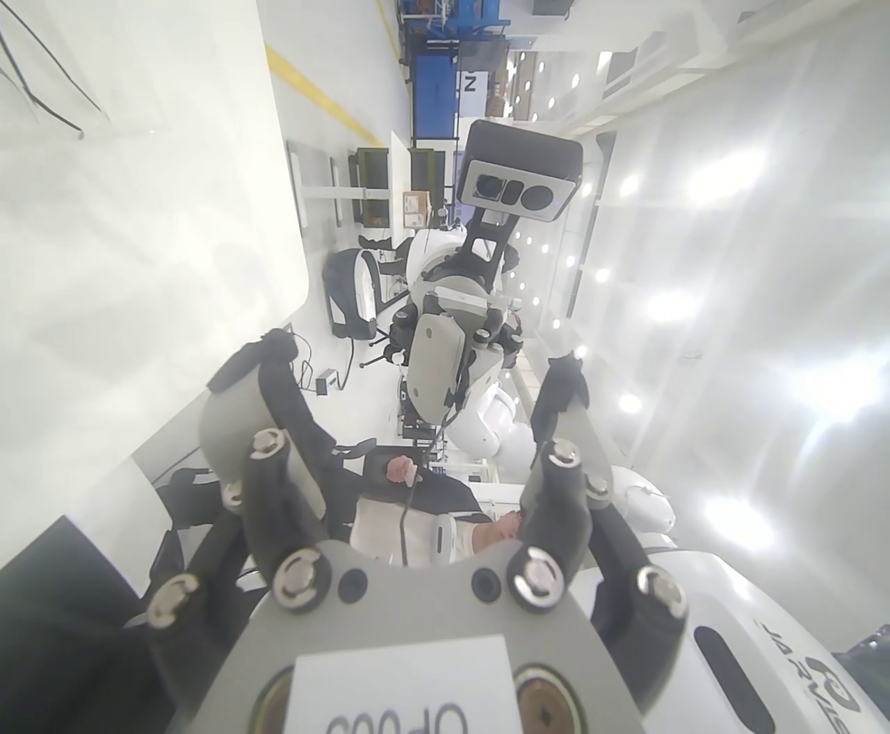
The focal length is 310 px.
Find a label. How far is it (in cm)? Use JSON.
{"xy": [455, 687], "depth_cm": 4.6}
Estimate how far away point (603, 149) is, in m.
5.353
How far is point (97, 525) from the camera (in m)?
0.526
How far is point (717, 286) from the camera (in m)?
3.875
